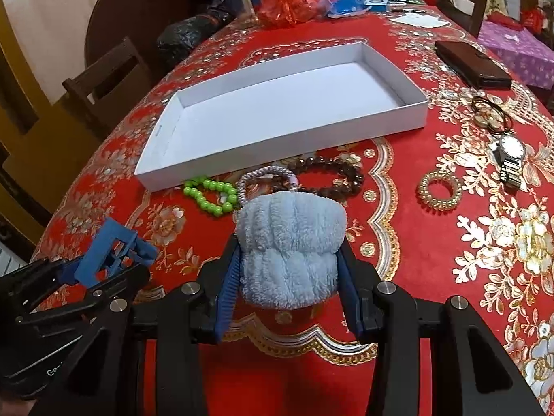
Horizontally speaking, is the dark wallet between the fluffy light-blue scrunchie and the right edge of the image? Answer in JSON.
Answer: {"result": "yes"}
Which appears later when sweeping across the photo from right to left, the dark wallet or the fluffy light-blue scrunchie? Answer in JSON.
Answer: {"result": "the fluffy light-blue scrunchie"}
